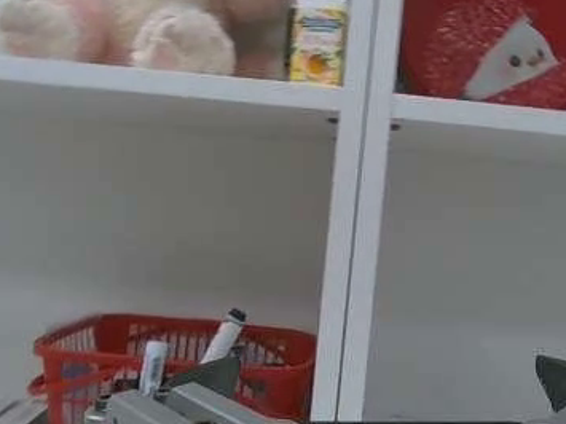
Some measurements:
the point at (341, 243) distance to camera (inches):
18.3
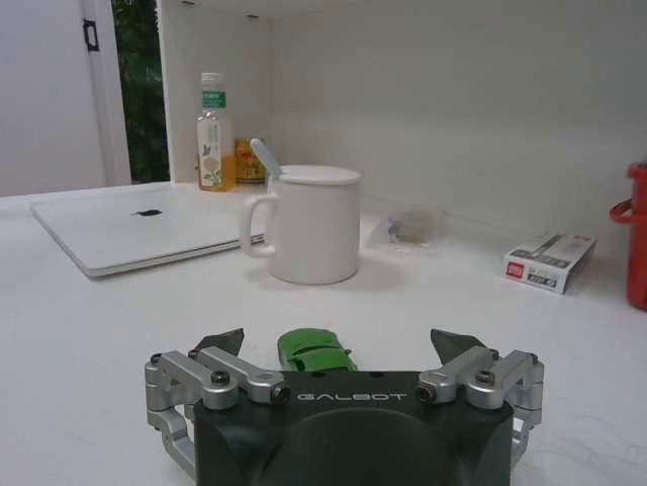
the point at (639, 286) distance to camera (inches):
13.0
